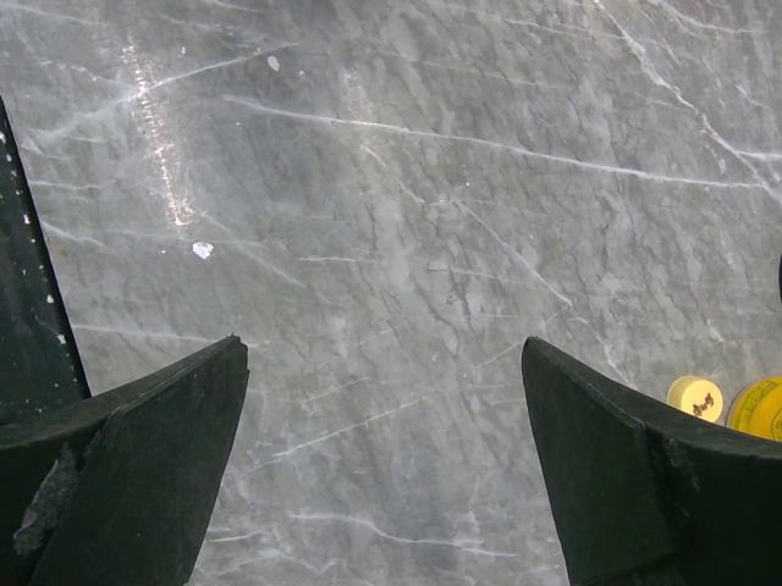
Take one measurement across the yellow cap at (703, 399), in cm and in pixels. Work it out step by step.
Actual size ≈ 3.2 cm
Opposite edges: (672, 386), (723, 407)
Size in the image = sqrt((723 - 672)^2 + (407 - 386)^2) = 55 px
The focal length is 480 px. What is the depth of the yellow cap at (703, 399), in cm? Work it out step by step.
Distance = focal length * actual size / size in the image = 480 * 3.2 / 55 = 27.9 cm
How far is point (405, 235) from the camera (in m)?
0.267
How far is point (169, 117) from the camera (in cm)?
24.8
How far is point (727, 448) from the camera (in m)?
0.066
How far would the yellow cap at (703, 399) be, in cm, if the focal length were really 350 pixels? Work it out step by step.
Distance = focal length * actual size / size in the image = 350 * 3.2 / 55 = 20.4 cm
